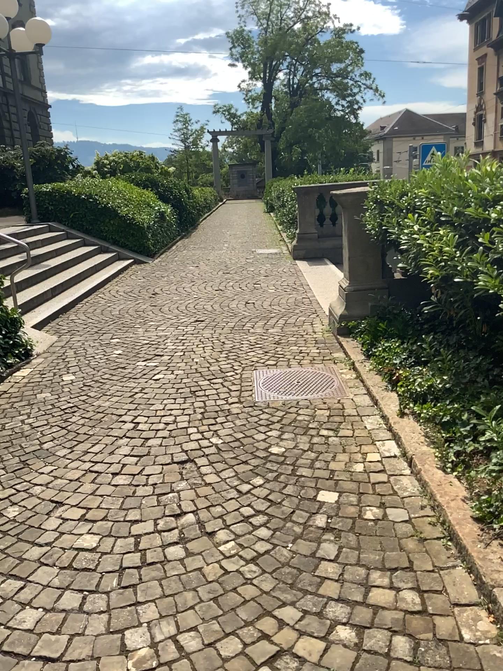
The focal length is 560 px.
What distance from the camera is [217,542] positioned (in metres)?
2.44

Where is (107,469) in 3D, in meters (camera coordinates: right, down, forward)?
(-0.80, 0.79, 3.13)

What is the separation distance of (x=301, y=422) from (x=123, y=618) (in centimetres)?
187

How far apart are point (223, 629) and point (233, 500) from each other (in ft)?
2.75

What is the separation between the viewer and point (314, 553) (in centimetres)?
235

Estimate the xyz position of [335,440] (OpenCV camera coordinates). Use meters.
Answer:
(0.52, 0.68, 3.38)

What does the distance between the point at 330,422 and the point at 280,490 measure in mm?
886

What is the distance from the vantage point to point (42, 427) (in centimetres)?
376

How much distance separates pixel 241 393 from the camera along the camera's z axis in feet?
13.9

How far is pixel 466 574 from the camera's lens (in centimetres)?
213

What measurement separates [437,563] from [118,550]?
4.39 ft

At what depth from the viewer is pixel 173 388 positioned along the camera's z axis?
4457 millimetres

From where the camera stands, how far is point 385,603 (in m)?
2.05

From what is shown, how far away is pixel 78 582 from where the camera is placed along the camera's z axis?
87.9 inches

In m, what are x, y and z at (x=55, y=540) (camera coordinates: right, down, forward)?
(-0.88, 0.95, 2.51)

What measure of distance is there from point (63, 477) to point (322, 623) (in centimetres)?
170

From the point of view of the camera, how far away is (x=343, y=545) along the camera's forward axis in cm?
239
